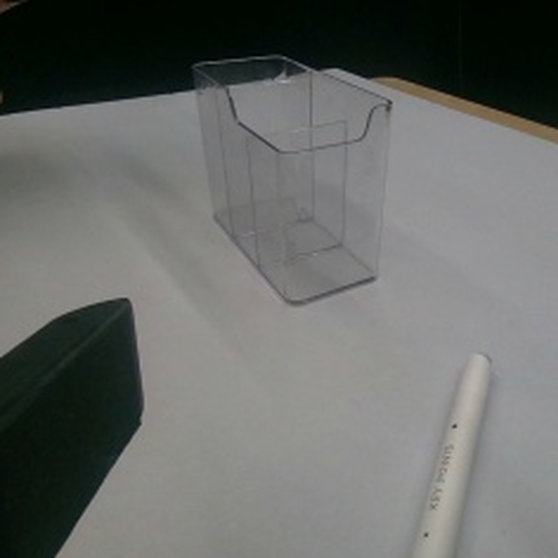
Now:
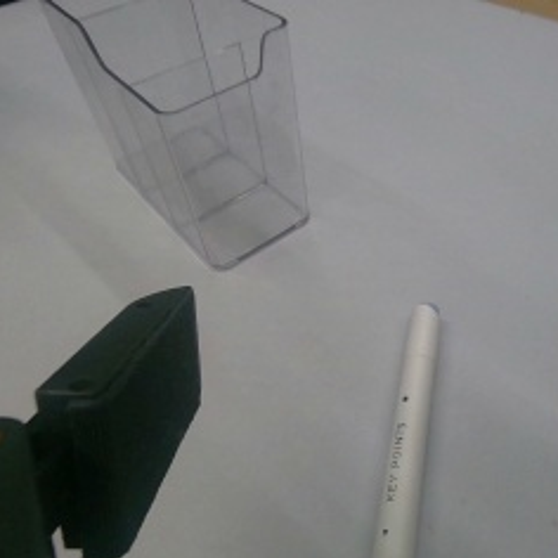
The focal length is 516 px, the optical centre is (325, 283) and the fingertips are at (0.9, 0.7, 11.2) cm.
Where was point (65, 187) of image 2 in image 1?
[167, 227]
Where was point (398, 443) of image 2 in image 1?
[445, 461]
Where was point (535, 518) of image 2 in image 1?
out of view
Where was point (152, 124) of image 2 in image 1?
[270, 162]
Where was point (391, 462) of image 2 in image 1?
[436, 477]
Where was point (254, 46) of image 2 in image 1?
[361, 117]
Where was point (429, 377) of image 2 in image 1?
[479, 412]
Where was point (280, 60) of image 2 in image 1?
[380, 130]
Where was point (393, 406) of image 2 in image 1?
[442, 434]
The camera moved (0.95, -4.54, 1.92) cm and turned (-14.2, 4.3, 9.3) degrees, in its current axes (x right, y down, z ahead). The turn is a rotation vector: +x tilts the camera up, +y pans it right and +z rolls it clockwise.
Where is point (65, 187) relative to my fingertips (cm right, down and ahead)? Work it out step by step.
Match in image 1: (167, 227)
Lens distortion: small
Without the rotation = (167, 227) rotated by (14.2, -4.3, -9.3) degrees = (95, 121)
Parallax in y = 121 - 187 = -66 px
Pixels from centre = 121 - 283 = -162 px
Depth = (focal length × move down - pixels from centre × move ahead) / parallax = (516 × (-4.54) - (-162) × 1.92) / (-66) = (-2342.64 - (-311.04)) / (-66) = -2031.6 / (-66) = 30.8 cm
Right of the camera ≈ -15.7 cm
Down from the camera ≈ -5.7 cm
Offset = (right, down, depth) - fingertips = (-15.7, -5.7, 30.8) - (0.9, 0.7, 11.2) = (-16.6, -6.4, 19.6) cm
If I closed now, would that point be between the fingertips? no
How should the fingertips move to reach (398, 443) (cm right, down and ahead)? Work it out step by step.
Match in image 1: (445, 461)
Lens distortion: small
Without the rotation = (445, 461) rotated by (14.2, -4.3, -9.3) degrees = (416, 309)
Parallax in y = 309 - 443 = -134 px
Pixels from centre = 309 - 283 = 26 px
Depth = (focal length × move down - pixels from centre × move ahead) / parallax = (516 × (-4.54) - 26 × 1.92) / (-134) = (-2342.64 - 49.92) / (-134) = -2392.56 / (-134) = 17.9 cm
Right of the camera = (x - centre x) × depth / focal length = (398 - 325) × 17.9 / 516 = 2.5 cm
Down from the camera = (y - centre y) × depth / focal length = (443 - 283) × 17.9 / 516 = 5.6 cm
Offset = (right, down, depth) - fingertips = (2.5, 5.6, 17.9) - (0.9, 0.7, 11.2) = (1.6, 4.9, 6.7) cm
If I closed now, would that point be between the fingertips? no
